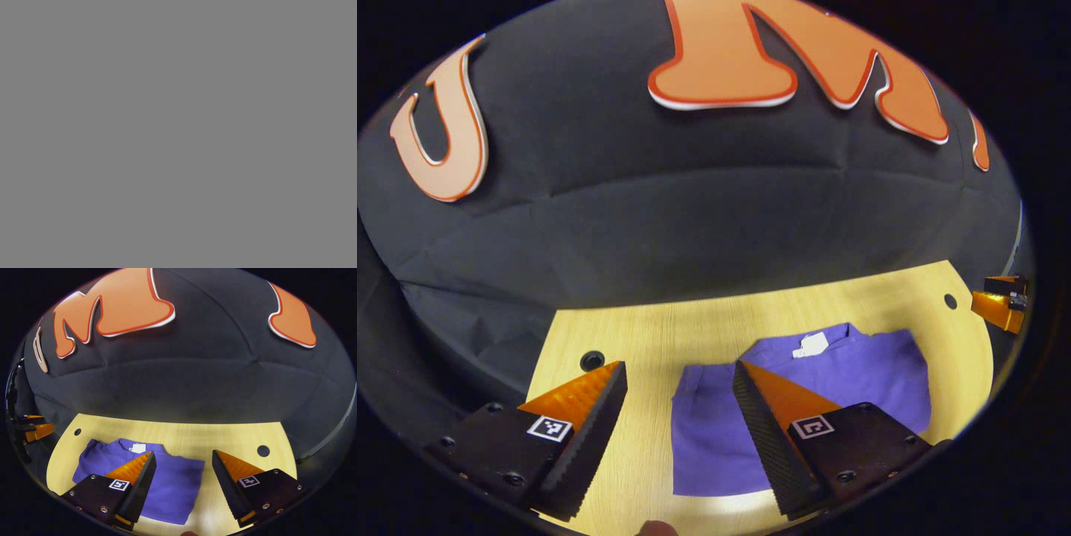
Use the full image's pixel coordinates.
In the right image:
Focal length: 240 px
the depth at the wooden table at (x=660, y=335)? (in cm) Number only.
41.9
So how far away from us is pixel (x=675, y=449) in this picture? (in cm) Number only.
25.2
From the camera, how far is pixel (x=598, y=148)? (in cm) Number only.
17.8
